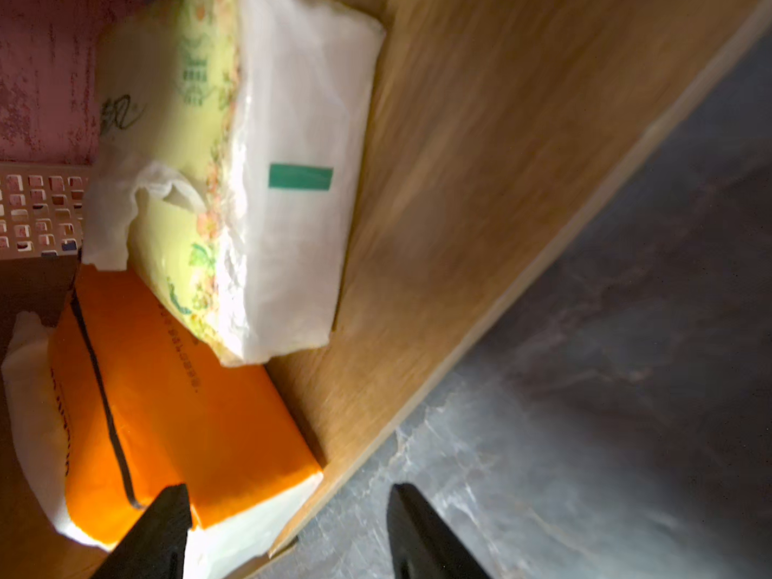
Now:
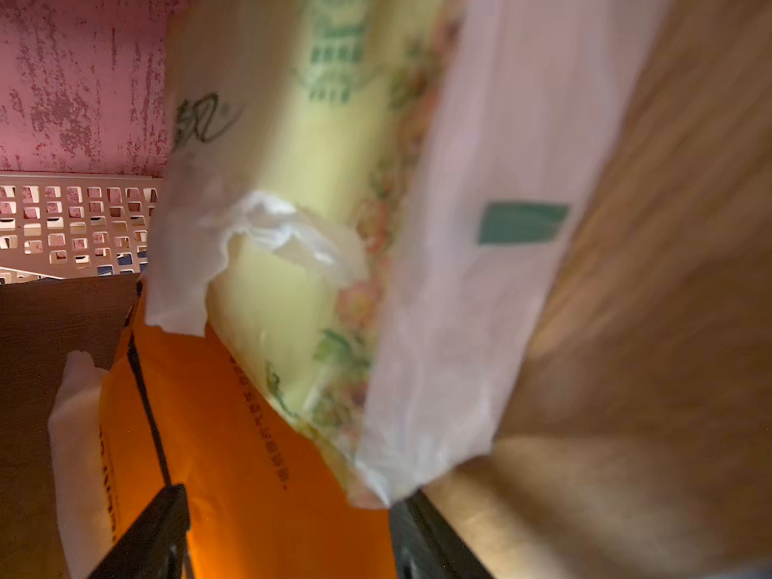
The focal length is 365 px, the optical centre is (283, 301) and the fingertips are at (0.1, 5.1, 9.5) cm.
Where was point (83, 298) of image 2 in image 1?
[26, 277]
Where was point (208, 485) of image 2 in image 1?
[135, 388]
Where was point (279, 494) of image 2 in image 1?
[192, 395]
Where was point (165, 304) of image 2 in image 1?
[97, 247]
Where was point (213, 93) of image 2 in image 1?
[127, 95]
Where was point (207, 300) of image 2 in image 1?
[128, 243]
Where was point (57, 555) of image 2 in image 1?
[12, 484]
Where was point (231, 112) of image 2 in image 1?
[138, 109]
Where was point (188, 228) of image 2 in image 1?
[111, 190]
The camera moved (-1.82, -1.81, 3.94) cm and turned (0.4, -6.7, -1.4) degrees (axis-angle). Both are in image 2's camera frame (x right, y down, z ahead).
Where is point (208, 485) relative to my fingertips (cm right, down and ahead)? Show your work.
Match in image 1: (135, 388)
Lens distortion: small
Corrected for the turn = (135, 388) rotated by (-0.4, 6.7, 1.4) degrees = (180, 384)
Parallax in y = 384 - 485 = -101 px
Pixels from centre = 384 - 301 = 83 px
Depth = (focal length · move down - pixels from centre · move ahead) / parallax = (365 · (-1.81) - 83 · 3.94) / (-101) = (-660.65 - 327.02) / (-101) = -987.67 / (-101) = 9.8 cm
Right of the camera ≈ -2.0 cm
Down from the camera ≈ 4.6 cm
Offset = (right, down, depth) - fingertips = (-2.0, 4.6, 9.8) - (0.1, 5.1, 9.5) = (-2.1, -0.5, 0.3) cm
Would closing now pinch that exact spot? maybe
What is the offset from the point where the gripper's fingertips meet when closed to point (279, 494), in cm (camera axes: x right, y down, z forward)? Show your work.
Match in image 1: (192, 395)
Lens distortion: small
Corrected for the turn = (192, 395) rotated by (-0.4, 6.7, 1.4) degrees = (234, 394)
Parallax in y = 394 - 494 = -100 px
Pixels from centre = 394 - 301 = 93 px
Depth = (focal length · move down - pixels from centre · move ahead) / parallax = (365 · (-1.81) - 93 · 3.94) / (-100) = (-660.65 - 366.42) / (-100) = -1027.07 / (-100) = 10.3 cm
Right of the camera ≈ -0.1 cm
Down from the camera ≈ 5.1 cm
Offset = (right, down, depth) - fingertips = (-0.1, 5.1, 10.3) - (0.1, 5.1, 9.5) = (-0.2, 0.0, 0.8) cm
Would closing now pinch that exact spot? maybe
